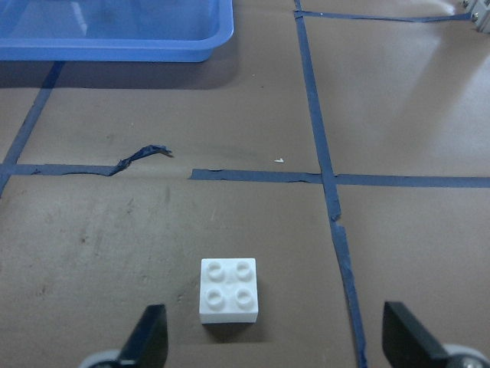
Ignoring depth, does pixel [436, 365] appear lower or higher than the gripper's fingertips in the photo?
lower
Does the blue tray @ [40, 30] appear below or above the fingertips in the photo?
above
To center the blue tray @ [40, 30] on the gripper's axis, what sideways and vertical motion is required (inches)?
left: 8.9 in / up: 7.6 in
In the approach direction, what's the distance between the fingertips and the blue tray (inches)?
8.9 in
